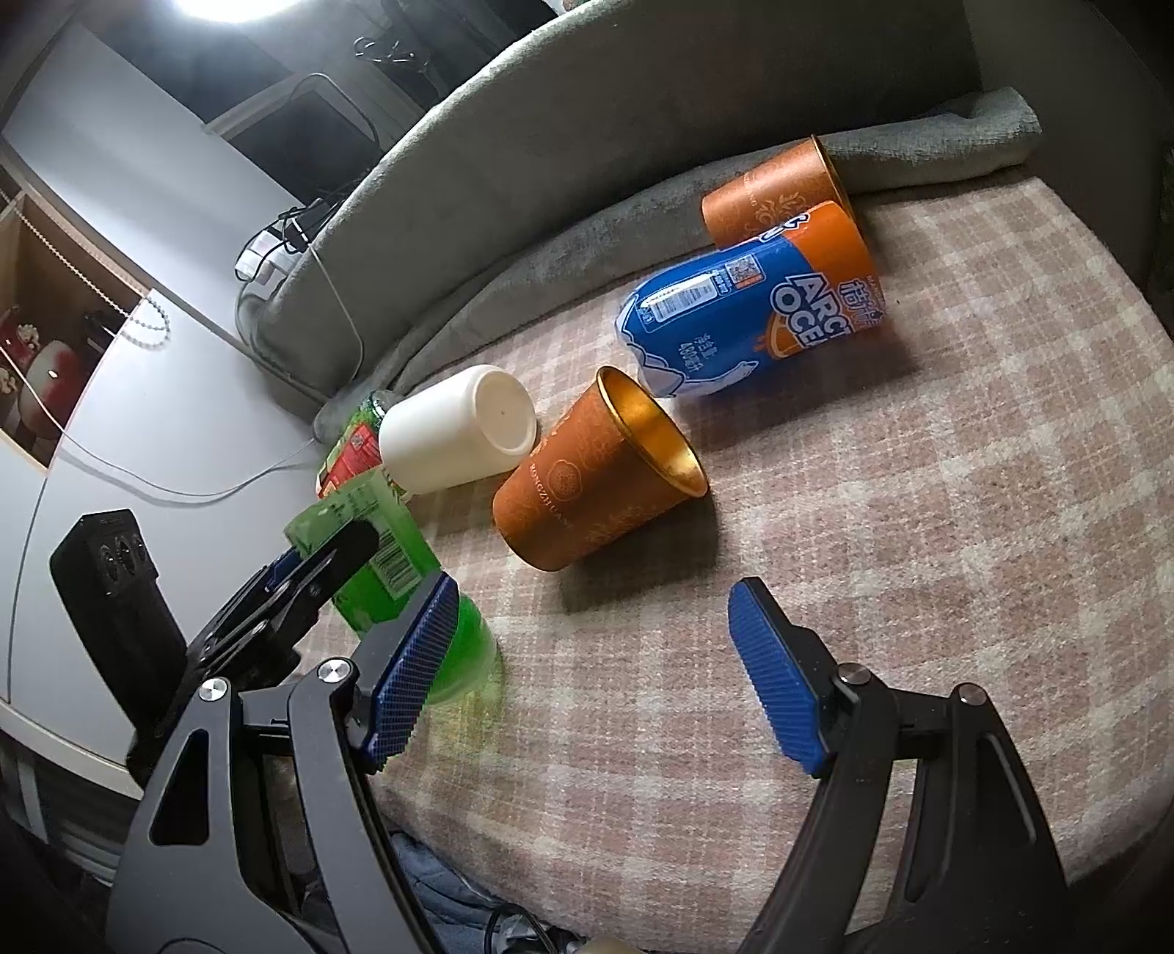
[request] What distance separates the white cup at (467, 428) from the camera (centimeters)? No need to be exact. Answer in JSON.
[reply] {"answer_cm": 25}
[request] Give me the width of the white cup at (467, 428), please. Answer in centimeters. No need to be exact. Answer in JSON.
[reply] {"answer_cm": 6}
